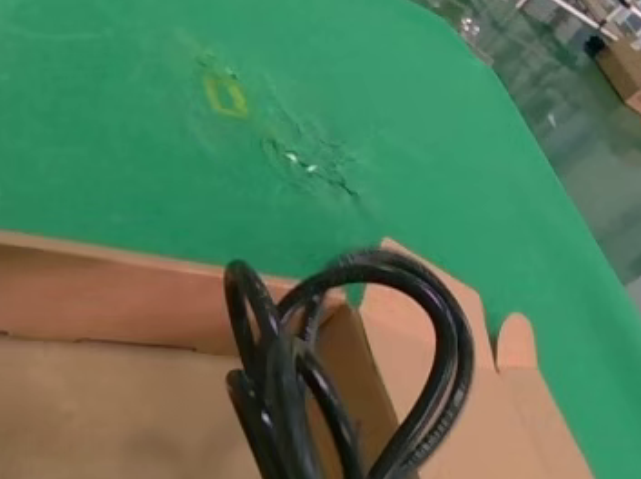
Report the point-to-point distance between the surface at column 227, row 158 and the surface at column 226, row 361. (in mm) Roughly is fine. Digits only. 156
which of the surface at column 227, row 158 and the surface at column 463, row 242 does the camera see from farther away surface at column 463, row 242
Identify the one closer to the camera: the surface at column 180, row 363 or the surface at column 634, row 400. surface at column 180, row 363
depth from camera for the surface at column 226, row 361
(in mm) Roughly is fine. Digits only. 341
Measure the straight-line distance from the surface at column 180, row 363 to the surface at column 463, row 242. (in mm) Roughly is fine. Digits only. 309
How far into the scene is the surface at column 571, row 77, counting from the camera, in mm? Roughly is fine. Digits only. 4240
Compute the depth of the surface at column 611, row 160 in camera coordinates. (in mm) Roughly is fine. Digits only. 3709
